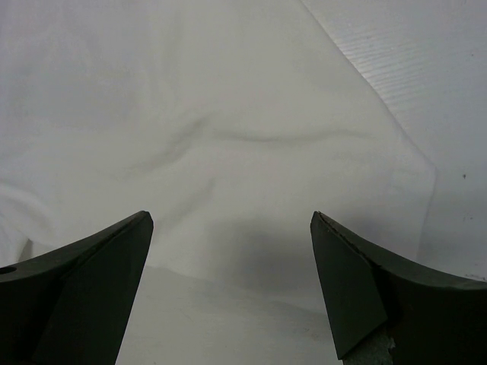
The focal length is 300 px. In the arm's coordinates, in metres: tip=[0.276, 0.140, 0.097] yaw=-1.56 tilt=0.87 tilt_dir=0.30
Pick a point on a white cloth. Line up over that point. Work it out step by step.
White cloth: at (218, 117)
Where the gripper would land: (271, 201)
Offset right in the image ≈ -0.042 m
Offset up in the image ≈ 0.065 m
Image right, in the arm's axes = (cos(yaw), sin(yaw)) = (cos(-1.56), sin(-1.56)) = (0.011, -1.000)
Image up, in the arm's axes = (-sin(yaw), cos(yaw)) = (1.000, 0.011)
Move = offset right × image right + offset up × image up = -0.042 × (0.011, -1.000) + 0.065 × (1.000, 0.011) = (0.065, 0.043) m
Goal = tip + move = (0.276, 0.140) + (0.065, 0.043) = (0.341, 0.183) m
Distance to move = √(0.065² + 0.043²) = 0.078 m
Already lined up (within 0.02 m)? 0.078 ≥ 0.02, so no
